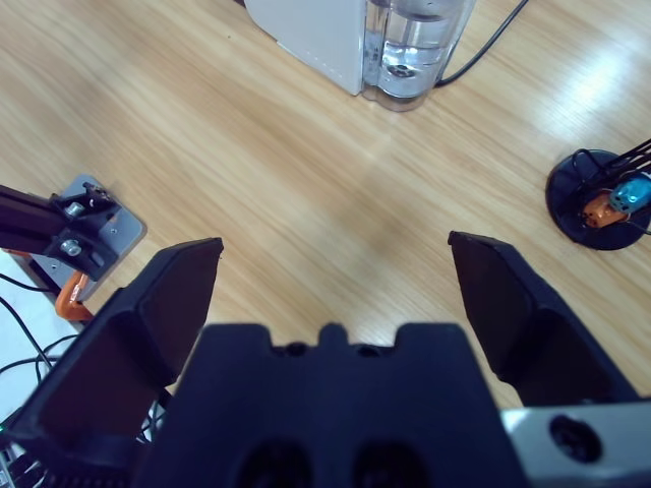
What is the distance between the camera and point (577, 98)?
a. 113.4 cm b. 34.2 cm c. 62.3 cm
b
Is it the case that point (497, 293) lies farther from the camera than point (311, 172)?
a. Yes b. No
b
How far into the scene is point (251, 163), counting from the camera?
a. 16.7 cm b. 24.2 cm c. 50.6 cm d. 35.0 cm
d
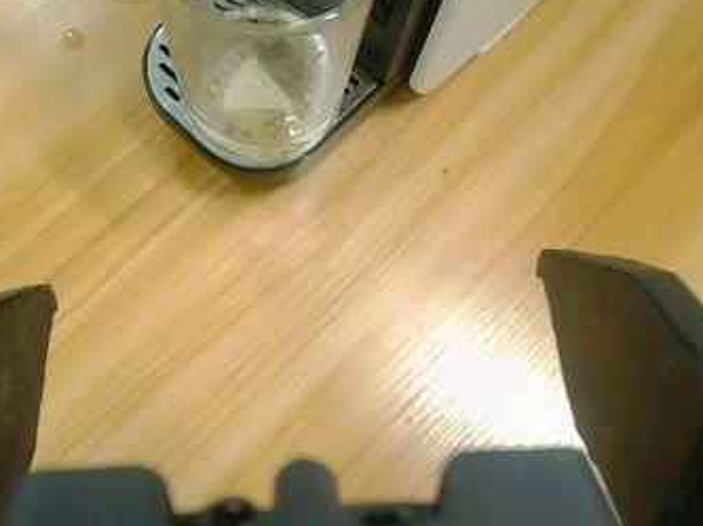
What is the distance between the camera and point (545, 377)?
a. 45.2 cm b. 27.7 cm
b
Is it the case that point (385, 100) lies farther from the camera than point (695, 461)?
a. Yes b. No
a
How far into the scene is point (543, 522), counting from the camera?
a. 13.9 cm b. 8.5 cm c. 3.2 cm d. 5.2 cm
d
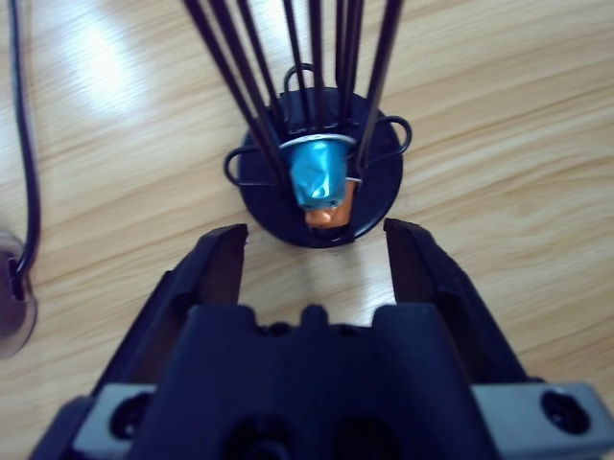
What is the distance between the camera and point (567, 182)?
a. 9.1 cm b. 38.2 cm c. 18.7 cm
c
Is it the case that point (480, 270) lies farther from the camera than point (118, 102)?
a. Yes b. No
b
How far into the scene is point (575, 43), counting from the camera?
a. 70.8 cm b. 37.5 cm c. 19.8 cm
c
